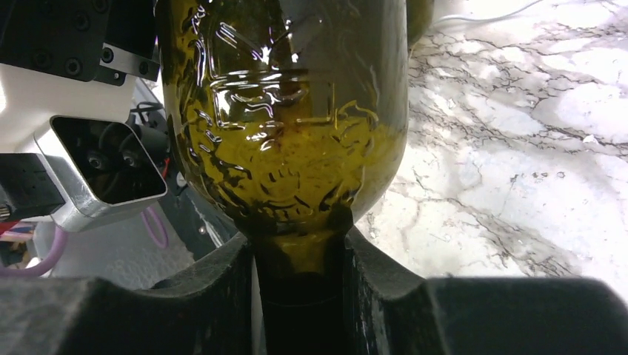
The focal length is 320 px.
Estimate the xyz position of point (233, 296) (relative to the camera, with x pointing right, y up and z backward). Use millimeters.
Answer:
(-21, -30, -82)

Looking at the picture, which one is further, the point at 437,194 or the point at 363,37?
the point at 437,194

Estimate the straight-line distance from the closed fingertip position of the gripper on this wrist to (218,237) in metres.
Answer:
0.376

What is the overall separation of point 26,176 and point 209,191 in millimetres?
70

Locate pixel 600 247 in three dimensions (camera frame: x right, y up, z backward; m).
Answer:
(0.237, -0.057, -0.264)

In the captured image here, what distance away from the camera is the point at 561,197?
11.09 inches

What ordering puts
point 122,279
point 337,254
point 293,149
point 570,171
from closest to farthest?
point 293,149
point 337,254
point 570,171
point 122,279

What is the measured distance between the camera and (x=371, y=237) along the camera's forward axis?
0.368m

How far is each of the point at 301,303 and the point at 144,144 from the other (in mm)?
528

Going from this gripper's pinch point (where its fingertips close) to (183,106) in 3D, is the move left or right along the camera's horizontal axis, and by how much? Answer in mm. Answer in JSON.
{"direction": "left", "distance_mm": 34}

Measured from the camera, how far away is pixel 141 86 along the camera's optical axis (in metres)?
0.659

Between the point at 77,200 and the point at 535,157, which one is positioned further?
the point at 535,157

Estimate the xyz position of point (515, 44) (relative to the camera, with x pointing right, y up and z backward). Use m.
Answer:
(0.198, 0.135, -0.315)

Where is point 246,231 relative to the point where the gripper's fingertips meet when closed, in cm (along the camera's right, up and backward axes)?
(-1.7, 0.2, 4.3)

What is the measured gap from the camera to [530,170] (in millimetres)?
296

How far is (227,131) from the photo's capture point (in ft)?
0.297

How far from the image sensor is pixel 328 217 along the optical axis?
101 millimetres

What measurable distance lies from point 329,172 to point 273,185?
0.055ft

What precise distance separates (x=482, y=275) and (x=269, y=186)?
0.288 m

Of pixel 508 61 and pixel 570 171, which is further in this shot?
pixel 508 61

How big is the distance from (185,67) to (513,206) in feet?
1.018

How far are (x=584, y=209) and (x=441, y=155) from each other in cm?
12.9

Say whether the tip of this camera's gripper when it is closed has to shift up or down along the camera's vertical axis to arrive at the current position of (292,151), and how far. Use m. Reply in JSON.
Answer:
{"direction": "up", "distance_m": 0.027}

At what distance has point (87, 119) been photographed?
0.127m

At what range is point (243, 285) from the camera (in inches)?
3.65

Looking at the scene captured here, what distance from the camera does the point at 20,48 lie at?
9.3 cm

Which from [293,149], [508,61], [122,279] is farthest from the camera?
[122,279]
